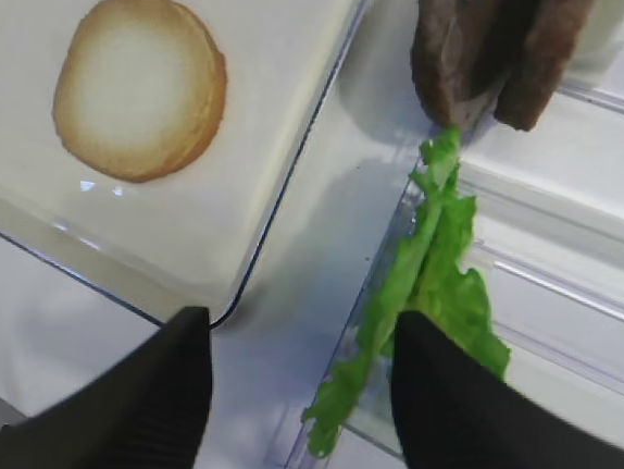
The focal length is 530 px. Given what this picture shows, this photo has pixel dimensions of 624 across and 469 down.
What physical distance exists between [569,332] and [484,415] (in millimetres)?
173

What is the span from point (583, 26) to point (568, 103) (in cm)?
9.0

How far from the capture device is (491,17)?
0.583ft

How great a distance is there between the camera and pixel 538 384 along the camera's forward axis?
23.0 cm

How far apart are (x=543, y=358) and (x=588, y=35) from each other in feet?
0.426

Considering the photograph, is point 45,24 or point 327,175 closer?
point 327,175

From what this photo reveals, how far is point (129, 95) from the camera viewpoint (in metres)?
0.270

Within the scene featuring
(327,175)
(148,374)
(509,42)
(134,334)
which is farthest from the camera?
(134,334)

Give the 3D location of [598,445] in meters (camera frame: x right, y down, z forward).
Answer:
(0.037, 0.027, 0.069)

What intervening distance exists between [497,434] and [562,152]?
0.190 metres

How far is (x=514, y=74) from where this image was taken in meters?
0.169

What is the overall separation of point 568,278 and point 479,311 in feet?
0.329

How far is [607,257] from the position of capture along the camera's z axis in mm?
224

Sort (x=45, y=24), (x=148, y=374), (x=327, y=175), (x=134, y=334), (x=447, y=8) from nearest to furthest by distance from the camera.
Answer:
(x=148, y=374) → (x=447, y=8) → (x=327, y=175) → (x=134, y=334) → (x=45, y=24)

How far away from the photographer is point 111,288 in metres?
0.280

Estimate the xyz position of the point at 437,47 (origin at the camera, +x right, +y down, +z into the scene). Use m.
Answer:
(0.039, -0.058, 0.164)

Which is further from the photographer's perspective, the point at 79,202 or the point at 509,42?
the point at 79,202

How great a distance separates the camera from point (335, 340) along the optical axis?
25.6 centimetres

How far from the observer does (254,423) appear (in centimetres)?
26.7

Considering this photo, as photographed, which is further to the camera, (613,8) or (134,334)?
(134,334)

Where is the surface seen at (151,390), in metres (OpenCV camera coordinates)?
(-0.025, 0.024, 0.082)

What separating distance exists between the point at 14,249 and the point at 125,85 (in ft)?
0.391

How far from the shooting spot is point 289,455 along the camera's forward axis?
0.856 ft
